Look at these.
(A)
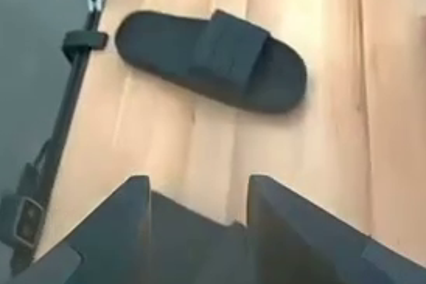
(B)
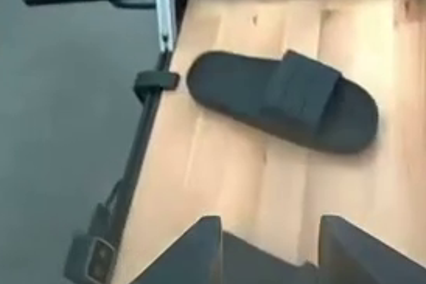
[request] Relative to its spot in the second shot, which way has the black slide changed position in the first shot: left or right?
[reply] Left.
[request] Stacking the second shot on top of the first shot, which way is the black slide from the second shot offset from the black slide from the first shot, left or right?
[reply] Right.
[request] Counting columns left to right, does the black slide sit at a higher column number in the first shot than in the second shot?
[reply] No.
